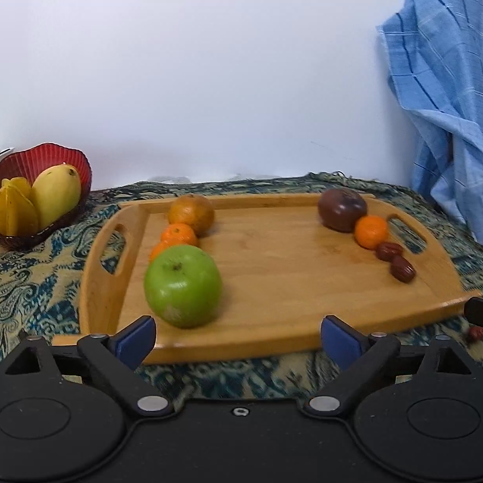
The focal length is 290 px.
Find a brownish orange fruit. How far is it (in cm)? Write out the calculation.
Position in the image: (191, 213)
Endpoints: (171, 203), (213, 223)
Size in the image = √((213 - 171)² + (223 - 203)²) = 47 px
Physical size ≈ 5.1 cm
Depth = focal length · physical size / size in the image = 290 · 5.1 / 47 = 31.5 cm
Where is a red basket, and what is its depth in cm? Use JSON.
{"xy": [30, 197], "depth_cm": 32.9}
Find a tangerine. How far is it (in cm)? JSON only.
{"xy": [371, 232], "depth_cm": 30.3}
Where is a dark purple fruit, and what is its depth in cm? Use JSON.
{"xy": [342, 209], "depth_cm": 33.1}
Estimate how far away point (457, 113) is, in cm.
45.4
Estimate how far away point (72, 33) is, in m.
0.41
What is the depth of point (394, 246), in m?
0.29
